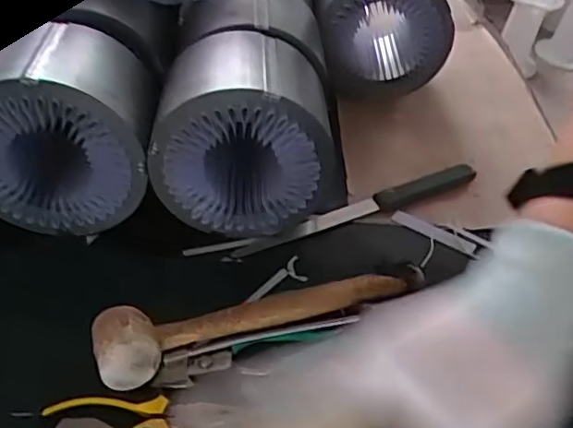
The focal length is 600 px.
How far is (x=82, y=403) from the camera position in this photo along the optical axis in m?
0.412

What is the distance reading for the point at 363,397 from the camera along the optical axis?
234mm

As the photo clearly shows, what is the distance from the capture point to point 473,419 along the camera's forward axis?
23.2cm

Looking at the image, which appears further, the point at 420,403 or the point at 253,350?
the point at 253,350

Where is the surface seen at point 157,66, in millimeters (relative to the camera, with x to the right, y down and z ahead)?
(-128, -146, 591)

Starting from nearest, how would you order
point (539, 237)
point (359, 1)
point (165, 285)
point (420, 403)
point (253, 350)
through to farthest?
point (420, 403) < point (539, 237) < point (253, 350) < point (165, 285) < point (359, 1)

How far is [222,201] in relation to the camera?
1.749 ft

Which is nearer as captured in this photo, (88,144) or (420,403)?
(420,403)

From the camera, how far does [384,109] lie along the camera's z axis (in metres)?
0.727

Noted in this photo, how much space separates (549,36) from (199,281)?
2410mm

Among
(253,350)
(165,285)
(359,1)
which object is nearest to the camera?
(253,350)

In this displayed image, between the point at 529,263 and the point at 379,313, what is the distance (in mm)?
67

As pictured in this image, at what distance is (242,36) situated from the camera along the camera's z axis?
52.5cm

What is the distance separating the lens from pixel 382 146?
27.52 inches

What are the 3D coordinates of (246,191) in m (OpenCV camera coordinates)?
(-0.035, -0.020, 0.527)

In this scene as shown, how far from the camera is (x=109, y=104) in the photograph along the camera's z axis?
1.531 feet

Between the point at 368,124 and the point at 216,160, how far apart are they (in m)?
0.266

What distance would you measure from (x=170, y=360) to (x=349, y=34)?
17.49 inches

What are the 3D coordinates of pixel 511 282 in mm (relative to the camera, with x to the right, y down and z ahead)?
(94, 29, 250)

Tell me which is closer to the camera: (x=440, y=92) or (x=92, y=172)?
(x=92, y=172)

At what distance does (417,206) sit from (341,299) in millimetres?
166

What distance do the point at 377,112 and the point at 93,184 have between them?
36.1 centimetres

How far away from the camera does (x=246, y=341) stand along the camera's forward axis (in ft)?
1.496
